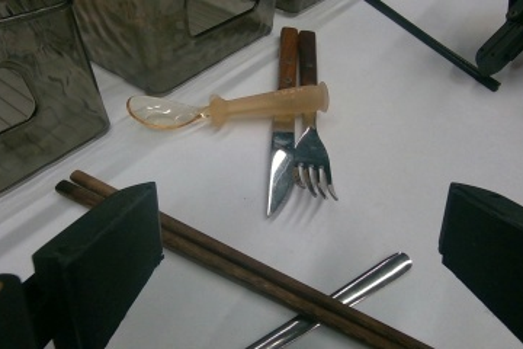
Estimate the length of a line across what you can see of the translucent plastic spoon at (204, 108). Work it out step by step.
Real size ≈ 12.9 cm
Edge pixels: (130, 114), (327, 100)
Size in the image = sqrt((327 - 130)^2 + (114 - 100)^2) = 197 px
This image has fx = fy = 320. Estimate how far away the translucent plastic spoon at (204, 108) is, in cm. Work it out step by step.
Distance from the camera = focal length * real size / size in the image = 320 * 12.9 / 197 = 21.0 cm
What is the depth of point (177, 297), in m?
0.137
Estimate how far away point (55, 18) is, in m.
0.140
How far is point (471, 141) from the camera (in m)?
0.230
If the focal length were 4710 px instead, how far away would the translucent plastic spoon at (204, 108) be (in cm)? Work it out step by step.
Distance from the camera = focal length * real size / size in the image = 4710 * 12.9 / 197 = 308.4 cm
